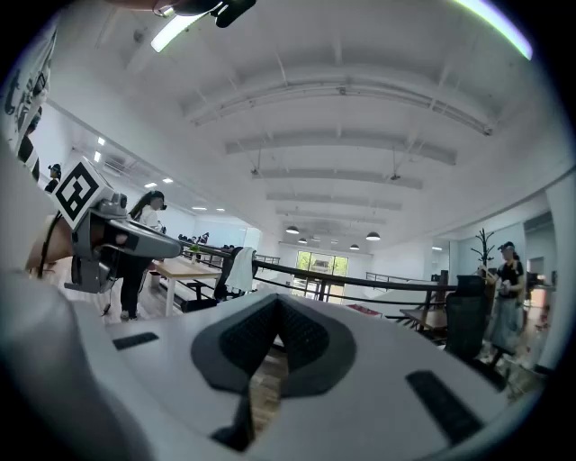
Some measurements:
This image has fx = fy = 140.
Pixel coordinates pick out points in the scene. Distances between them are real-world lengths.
Query: How much distance lies between the point at [196, 158] and the point at [240, 182], point to point?
Result: 1.67 m
Query: camera to the point at [303, 266] distance pls
Result: 6.57 m
Query: Which is the far one, the point at [240, 182] or the point at [319, 221]?
Result: The point at [319, 221]
Query: what is distance of the point at [325, 239] to the camera
Result: 6.88 m
Query: Between the point at [325, 239] and the point at [303, 266], what's the distance?
Result: 1.75 m
Query: From where the camera is, is the point at [305, 248] the more distant one compared to the point at [196, 158]?
Result: Yes
Query: For this image, determine the depth of the point at [209, 138].
Result: 2.60 m
